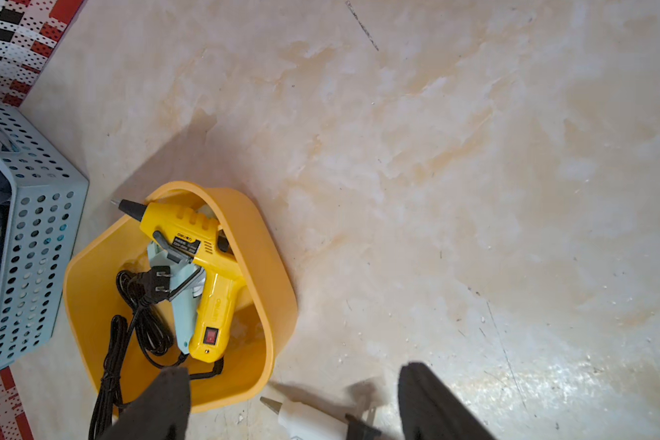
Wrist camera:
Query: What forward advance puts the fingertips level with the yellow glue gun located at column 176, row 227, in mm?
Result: About 165 millimeters along the axis.
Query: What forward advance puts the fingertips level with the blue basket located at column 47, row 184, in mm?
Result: About 274 millimeters along the axis.
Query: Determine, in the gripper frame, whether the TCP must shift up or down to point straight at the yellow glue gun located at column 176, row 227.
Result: Go down.
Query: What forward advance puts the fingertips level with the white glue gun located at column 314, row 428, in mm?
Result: About 110 millimeters along the axis.
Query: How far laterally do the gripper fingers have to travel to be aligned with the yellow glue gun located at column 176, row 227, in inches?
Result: 3.6 inches left, roughly.
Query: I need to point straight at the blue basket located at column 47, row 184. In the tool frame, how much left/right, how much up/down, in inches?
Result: Move 10.6 inches left and 2.3 inches down.
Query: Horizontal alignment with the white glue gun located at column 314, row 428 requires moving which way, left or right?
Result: Right!
